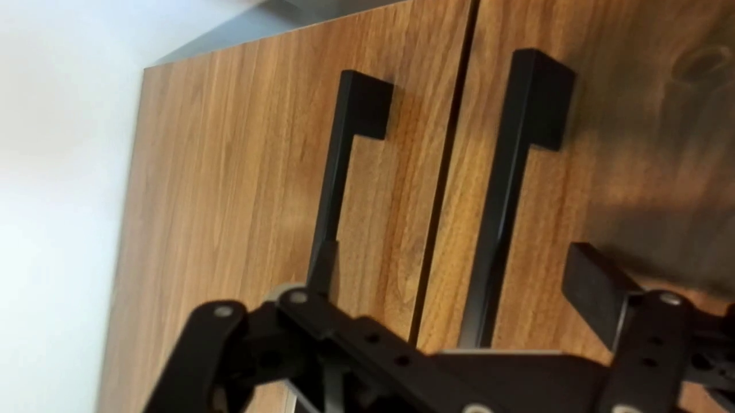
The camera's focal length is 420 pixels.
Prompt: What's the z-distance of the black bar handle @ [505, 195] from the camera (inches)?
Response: Its depth is about 6.3 in.

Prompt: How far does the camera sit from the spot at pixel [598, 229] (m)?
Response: It's about 0.167 m away.

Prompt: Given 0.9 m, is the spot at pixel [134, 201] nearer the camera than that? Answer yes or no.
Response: Yes

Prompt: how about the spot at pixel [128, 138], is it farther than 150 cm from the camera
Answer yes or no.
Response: No

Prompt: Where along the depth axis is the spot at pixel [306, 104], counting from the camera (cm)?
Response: Somewhere near 32.3 cm.

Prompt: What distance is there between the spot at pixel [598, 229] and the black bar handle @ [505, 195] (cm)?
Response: My estimate is 4.2 cm.

